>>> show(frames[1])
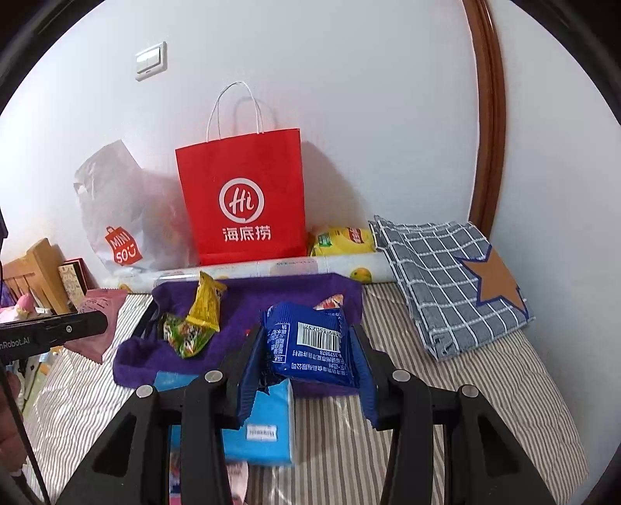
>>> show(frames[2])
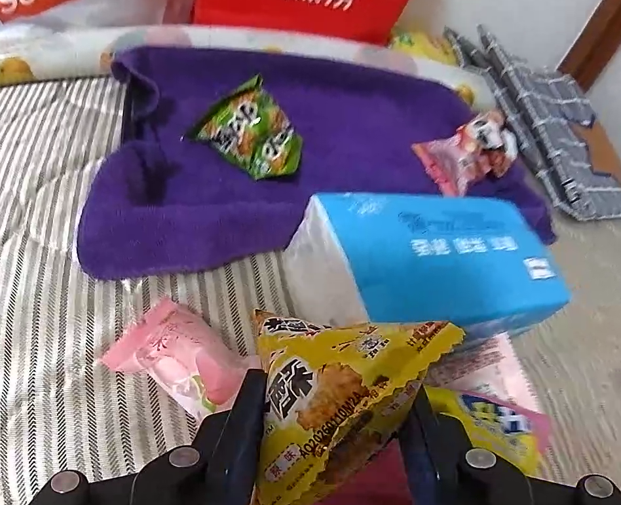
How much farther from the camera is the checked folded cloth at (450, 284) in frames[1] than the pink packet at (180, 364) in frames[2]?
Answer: 20.6 cm.
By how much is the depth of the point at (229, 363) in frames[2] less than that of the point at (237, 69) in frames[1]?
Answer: 17.6 cm.
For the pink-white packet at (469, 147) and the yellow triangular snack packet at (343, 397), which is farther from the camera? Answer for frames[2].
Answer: The pink-white packet.
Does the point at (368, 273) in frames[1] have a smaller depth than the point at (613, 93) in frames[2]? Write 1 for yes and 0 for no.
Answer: 1
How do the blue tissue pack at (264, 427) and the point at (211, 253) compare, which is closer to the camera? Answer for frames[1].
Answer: The blue tissue pack at (264, 427).
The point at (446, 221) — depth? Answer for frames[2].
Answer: 21.2 cm.
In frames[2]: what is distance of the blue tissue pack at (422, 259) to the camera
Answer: 18.7 cm.
